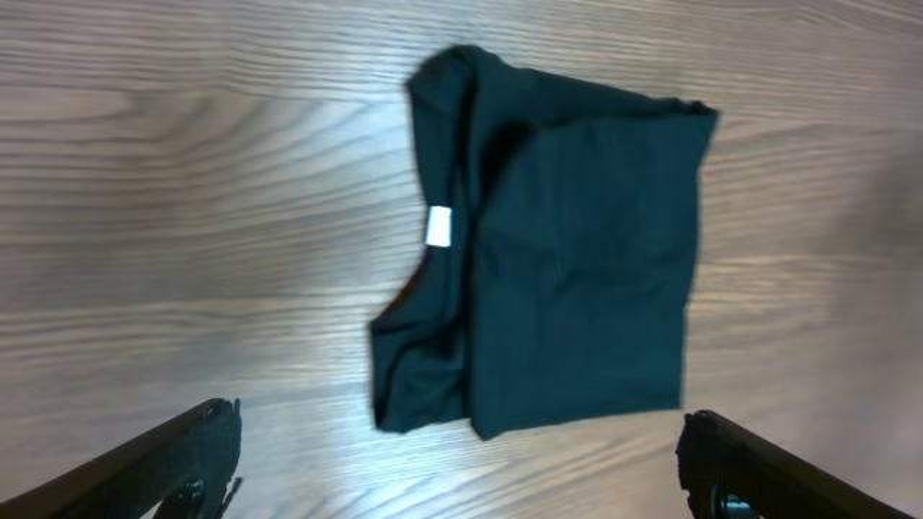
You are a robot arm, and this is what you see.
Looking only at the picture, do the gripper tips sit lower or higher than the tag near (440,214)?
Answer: lower
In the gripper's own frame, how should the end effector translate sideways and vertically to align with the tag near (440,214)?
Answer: left by 1.5 cm, then down by 3.9 cm
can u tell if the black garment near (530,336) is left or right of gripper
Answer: right
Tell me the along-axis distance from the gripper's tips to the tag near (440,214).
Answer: roughly 22.6 cm
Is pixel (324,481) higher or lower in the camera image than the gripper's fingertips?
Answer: lower
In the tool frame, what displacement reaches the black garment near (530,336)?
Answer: right by 4.8 cm, then down by 12.5 cm, then forward by 20.8 cm
